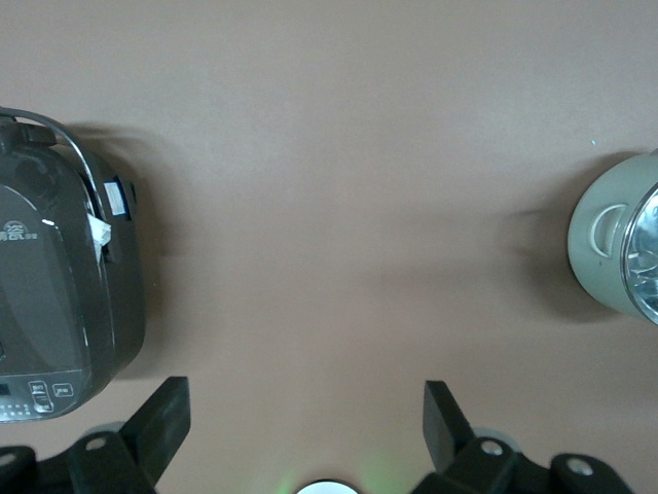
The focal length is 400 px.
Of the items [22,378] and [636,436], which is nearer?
[22,378]

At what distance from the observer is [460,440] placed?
11.5 cm

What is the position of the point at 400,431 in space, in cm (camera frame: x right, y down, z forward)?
(12.1, 32.1, 70.6)

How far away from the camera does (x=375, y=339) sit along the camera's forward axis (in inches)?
26.44

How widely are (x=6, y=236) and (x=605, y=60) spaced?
82.6 centimetres

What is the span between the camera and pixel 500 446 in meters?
0.104

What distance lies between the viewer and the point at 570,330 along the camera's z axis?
672 mm

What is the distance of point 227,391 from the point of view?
68.9cm

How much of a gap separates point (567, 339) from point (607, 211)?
0.812 ft

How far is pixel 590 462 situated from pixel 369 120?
564mm

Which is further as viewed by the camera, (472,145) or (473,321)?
(473,321)

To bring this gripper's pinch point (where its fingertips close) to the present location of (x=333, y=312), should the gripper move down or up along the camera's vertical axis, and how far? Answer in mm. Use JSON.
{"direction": "down", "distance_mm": 39}

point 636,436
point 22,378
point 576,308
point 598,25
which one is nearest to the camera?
point 22,378

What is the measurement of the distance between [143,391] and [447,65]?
728 mm

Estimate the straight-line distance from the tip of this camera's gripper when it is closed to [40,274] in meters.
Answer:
0.430

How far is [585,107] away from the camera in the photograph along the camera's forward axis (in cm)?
60.1

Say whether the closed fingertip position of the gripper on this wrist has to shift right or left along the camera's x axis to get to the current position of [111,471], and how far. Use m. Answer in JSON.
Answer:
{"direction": "left", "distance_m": 0.040}

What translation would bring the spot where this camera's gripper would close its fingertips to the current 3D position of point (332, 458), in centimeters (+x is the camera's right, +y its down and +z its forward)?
(1.1, 31.1, 55.1)

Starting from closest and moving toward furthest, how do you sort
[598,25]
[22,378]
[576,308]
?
[22,378] → [598,25] → [576,308]

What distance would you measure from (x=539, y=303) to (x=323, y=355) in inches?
14.66

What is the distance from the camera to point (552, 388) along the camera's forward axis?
693 millimetres

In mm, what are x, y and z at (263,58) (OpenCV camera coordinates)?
(-101, -284, 584)

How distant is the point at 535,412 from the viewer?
2.302 feet

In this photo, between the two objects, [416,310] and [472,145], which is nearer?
[472,145]

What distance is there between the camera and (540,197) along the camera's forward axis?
0.627 metres

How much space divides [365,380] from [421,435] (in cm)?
14.9

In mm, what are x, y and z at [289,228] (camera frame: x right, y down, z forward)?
(-68, -36, 634)
